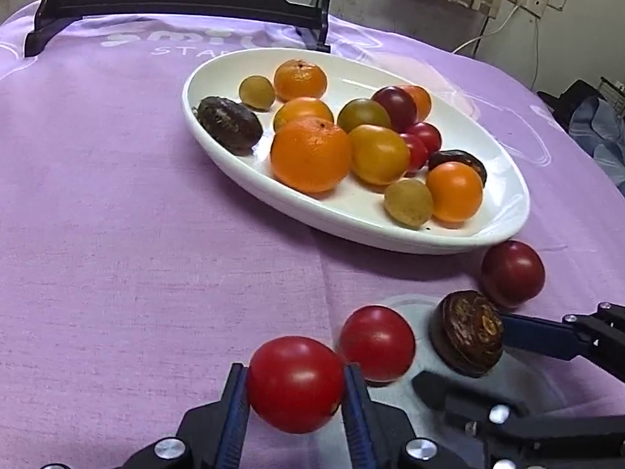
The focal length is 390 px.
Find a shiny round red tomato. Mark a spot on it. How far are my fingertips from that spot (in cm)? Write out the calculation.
Where the fingertips would meet: at (292, 381), depth ≈ 13.1 cm
Shiny round red tomato: at (294, 376), depth ≈ 10.8 cm
Forward = object depth - fingertip depth = 10.8 - 13.1 = -2.3 cm
Right of the fingertips ≈ 0.0 cm
Down from the fingertips ≈ -0.7 cm
Distance = sqrt(forward^2 + right^2 + down^2) = sqrt((-2.3)^2 + 0.0^2 + (-0.7)^2) = 2.4 cm
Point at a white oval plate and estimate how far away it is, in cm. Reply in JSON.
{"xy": [509, 190], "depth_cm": 25.7}
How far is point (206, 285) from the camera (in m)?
0.173
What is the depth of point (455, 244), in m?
0.177
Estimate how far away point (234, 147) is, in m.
0.222
